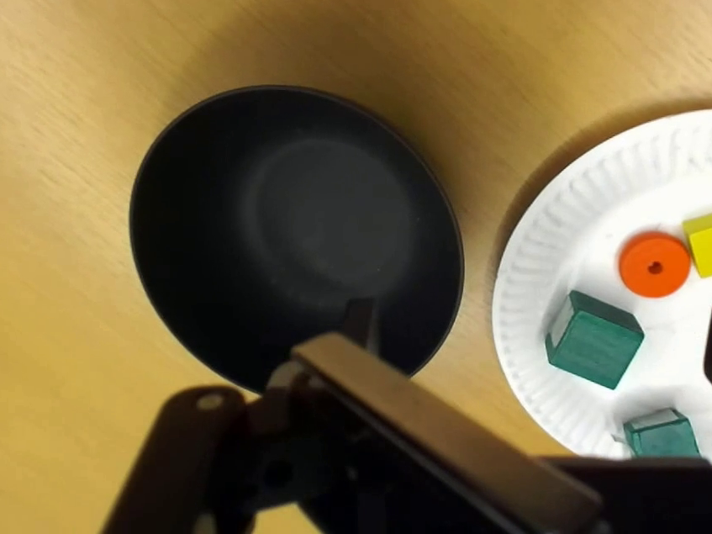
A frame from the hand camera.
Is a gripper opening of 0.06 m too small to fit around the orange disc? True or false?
False
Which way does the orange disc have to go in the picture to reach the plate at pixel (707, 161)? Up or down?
up
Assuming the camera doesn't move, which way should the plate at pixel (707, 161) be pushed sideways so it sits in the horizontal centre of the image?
left
